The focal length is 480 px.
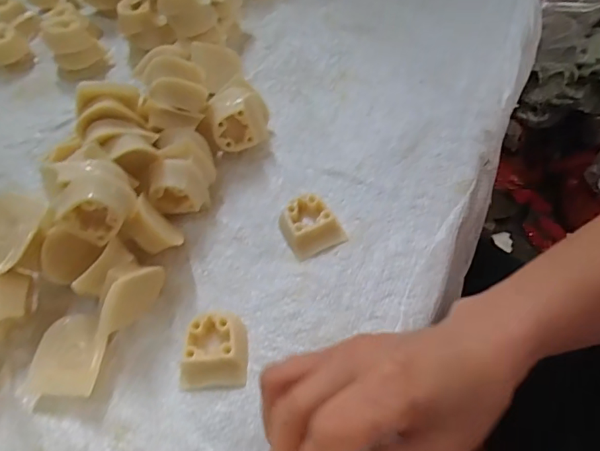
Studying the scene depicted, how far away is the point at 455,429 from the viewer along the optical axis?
20.6 cm

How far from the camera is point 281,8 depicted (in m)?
0.505

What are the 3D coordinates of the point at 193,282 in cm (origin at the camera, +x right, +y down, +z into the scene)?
(-7.0, 3.8, 32.0)

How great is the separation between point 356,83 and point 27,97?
29.8cm

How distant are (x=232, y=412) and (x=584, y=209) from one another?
1.182 meters

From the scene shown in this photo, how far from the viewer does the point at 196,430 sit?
267mm

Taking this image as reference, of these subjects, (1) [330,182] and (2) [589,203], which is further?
(2) [589,203]

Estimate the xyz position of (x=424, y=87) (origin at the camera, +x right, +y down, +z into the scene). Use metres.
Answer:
(0.109, -0.120, 0.419)

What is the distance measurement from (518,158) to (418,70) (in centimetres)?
96.2

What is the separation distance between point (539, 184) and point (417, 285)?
111.7 centimetres

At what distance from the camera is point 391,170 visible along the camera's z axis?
365 mm

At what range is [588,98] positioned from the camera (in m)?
1.165

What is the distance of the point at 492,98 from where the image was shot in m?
0.413

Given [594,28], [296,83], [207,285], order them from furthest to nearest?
[594,28] → [296,83] → [207,285]

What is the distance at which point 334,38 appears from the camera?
0.463 m

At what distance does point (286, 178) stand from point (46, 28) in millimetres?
267

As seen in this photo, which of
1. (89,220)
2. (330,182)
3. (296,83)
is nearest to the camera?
(89,220)

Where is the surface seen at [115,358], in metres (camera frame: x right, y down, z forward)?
(-0.112, 0.081, 0.295)

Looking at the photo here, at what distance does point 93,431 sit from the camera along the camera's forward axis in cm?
26.8

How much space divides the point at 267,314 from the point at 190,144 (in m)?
0.128

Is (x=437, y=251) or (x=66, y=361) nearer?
(x=66, y=361)

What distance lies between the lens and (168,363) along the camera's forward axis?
28.9 cm

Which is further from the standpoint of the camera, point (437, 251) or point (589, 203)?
point (589, 203)
